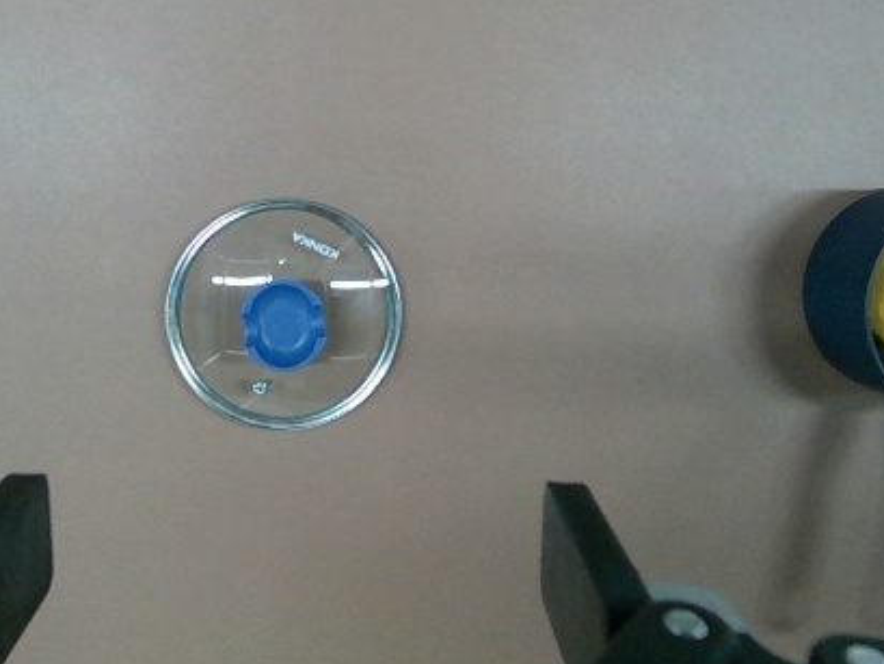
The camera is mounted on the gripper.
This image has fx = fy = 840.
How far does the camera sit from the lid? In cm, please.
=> about 56.9 centimetres
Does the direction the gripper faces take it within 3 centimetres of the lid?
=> nope
